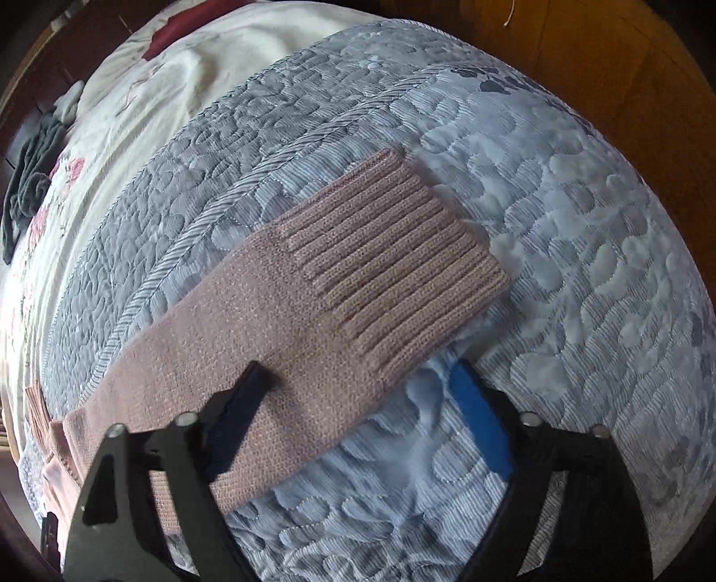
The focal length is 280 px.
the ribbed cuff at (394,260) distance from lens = 99 mm
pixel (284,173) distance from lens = 118 mm
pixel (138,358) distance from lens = 105 mm
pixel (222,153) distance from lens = 134 mm
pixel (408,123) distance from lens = 116 mm
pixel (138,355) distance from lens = 105 mm
